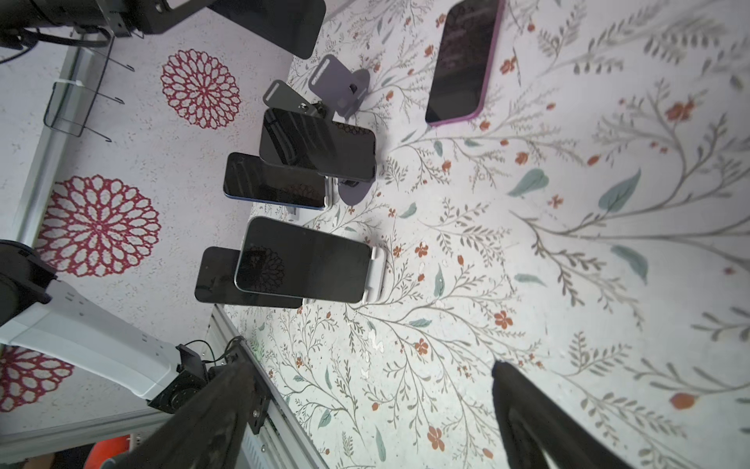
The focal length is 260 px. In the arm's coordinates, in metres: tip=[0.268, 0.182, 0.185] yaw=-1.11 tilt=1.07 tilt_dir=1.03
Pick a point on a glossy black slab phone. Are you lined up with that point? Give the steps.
Glossy black slab phone: at (318, 145)
Spot straight below the gripper: (521, 351)
Gap right in the picture ~ -0.172 m
Gap up in the picture ~ 0.227 m
Picture right, in the arm's axes = (cos(yaw), sin(yaw)) = (cos(-1.11), sin(-1.11)) = (0.445, -0.896)
Picture up, in the arm's axes = (-sin(yaw), cos(yaw)) = (0.896, 0.445)
Move = gap right * picture right + gap up * picture up = -0.172 * (0.445, -0.896) + 0.227 * (0.896, 0.445) = (0.127, 0.255) m
New position = tip + move = (0.268, 0.182) + (0.127, 0.255) = (0.395, 0.437) m
Length of the move = sqrt(0.127**2 + 0.255**2) = 0.285 m
Lined up (within 0.02 m)? 0.285 >= 0.02, so no
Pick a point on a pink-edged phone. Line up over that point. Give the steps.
Pink-edged phone: at (472, 22)
Spot straight below the gripper: (521, 351)
Gap right in the picture ~ 0.018 m, after correcting for the viewing angle (in raw pixels, the point is left of the landing spot)
Gap up in the picture ~ 0.324 m
Picture right, in the arm's axes = (cos(yaw), sin(yaw)) = (cos(-1.11), sin(-1.11)) = (0.445, -0.896)
Picture up, in the arm's axes = (-sin(yaw), cos(yaw)) = (0.896, 0.445)
Move = gap right * picture right + gap up * picture up = 0.018 * (0.445, -0.896) + 0.324 * (0.896, 0.445) = (0.298, 0.128) m
New position = tip + move = (0.268, 0.182) + (0.298, 0.128) = (0.566, 0.310) m
Length of the move = sqrt(0.298**2 + 0.128**2) = 0.324 m
Lined up to begin with (within 0.02 m)? 0.324 >= 0.02, so no
